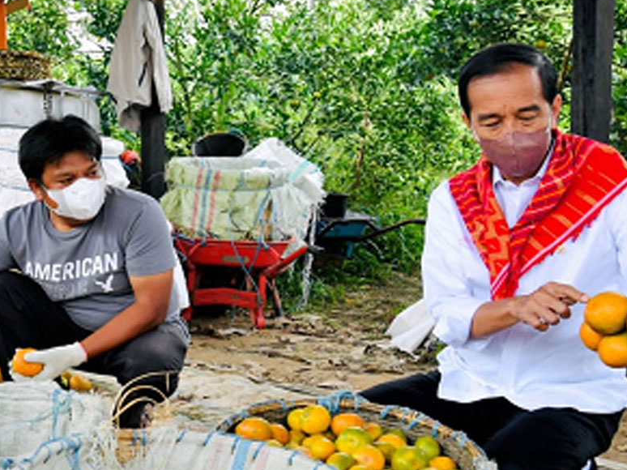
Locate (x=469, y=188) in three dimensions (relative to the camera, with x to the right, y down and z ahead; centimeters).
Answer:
(49, -14, 268)

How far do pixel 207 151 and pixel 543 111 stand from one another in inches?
223

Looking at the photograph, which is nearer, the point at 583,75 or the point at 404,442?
the point at 404,442

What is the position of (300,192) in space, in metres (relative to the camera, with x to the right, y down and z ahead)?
(-0.11, -0.35, 7.08)

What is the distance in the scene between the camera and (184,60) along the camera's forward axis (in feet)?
32.3

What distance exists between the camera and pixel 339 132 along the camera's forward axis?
397 inches

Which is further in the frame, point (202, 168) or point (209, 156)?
point (209, 156)

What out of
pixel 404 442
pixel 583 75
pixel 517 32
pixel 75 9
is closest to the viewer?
pixel 404 442

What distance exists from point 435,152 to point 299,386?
6872 millimetres

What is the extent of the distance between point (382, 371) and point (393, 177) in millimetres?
5971

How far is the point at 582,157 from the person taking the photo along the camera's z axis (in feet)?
8.10

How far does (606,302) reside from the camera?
6.75ft

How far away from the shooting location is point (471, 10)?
6.32m

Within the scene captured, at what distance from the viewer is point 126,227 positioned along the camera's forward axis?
3.13m

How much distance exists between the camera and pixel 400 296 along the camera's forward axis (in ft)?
27.4

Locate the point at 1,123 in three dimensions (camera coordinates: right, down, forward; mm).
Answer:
(-2215, -790, 6126)

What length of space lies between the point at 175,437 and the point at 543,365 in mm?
1125

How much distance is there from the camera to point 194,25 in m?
10.4

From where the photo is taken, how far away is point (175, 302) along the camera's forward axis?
11.3 ft

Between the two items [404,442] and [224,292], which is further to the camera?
[224,292]

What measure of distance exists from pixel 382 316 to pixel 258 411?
4.87 meters

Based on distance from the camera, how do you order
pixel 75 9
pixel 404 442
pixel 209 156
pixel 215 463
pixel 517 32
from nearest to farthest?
pixel 215 463, pixel 404 442, pixel 517 32, pixel 209 156, pixel 75 9

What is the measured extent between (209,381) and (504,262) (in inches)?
102
